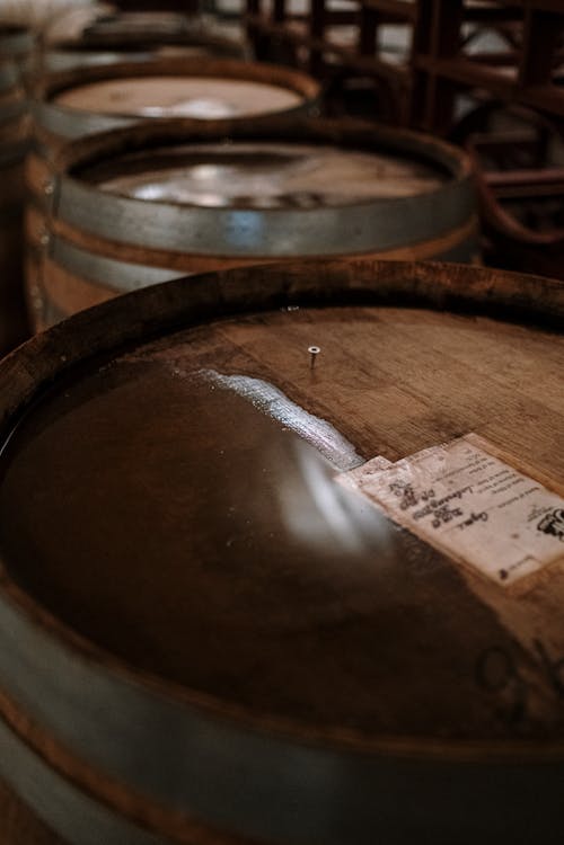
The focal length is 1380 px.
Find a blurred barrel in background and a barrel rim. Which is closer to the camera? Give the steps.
Blurred barrel in background: pixel (243, 202), depth ≈ 204.5 cm
Barrel rim: pixel (257, 221), depth ≈ 181.5 cm
Depths: 181.5 < 204.5
Closer to the camera: barrel rim
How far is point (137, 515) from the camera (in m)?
1.38
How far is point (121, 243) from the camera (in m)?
1.88
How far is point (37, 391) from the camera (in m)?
1.53
